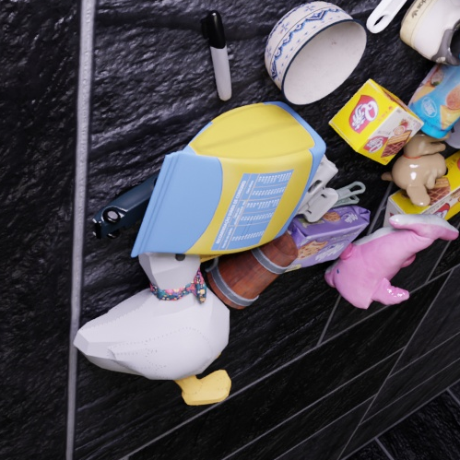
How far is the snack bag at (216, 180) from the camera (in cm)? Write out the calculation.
Opposite edges: (132, 257), (323, 140)
Physical size across the view: about 25.5 cm
Apparent size = sqrt((323 - 132)^2 + (257 - 140)^2) = 224 px
Focal length: about 850 px
Distance from the camera = focal length * physical size / apparent size = 850 * 25.5 / 224 = 96.8 cm
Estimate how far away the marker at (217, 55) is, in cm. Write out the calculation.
Opposite edges: (208, 12), (229, 99)
Physical size across the view: about 9.2 cm
Apparent size = sqrt((229 - 208)^2 + (99 - 12)^2) = 89 px
Distance from the camera = focal length * physical size / apparent size = 850 * 9.2 / 89 = 87.9 cm
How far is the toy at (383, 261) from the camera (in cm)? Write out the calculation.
Opposite edges: (436, 216), (356, 307)
Physical size across the view: about 20.6 cm
Apparent size = sqrt((436 - 356)^2 + (307 - 216)^2) = 121 px
Distance from the camera = focal length * physical size / apparent size = 850 * 20.6 / 121 = 144.7 cm
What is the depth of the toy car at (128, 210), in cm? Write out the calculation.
Opposite edges: (92, 221), (157, 179)
Physical size across the view: about 8.6 cm
Apparent size = sqrt((157 - 92)^2 + (221 - 179)^2) = 77 px
Distance from the camera = focal length * physical size / apparent size = 850 * 8.6 / 77 = 94.9 cm
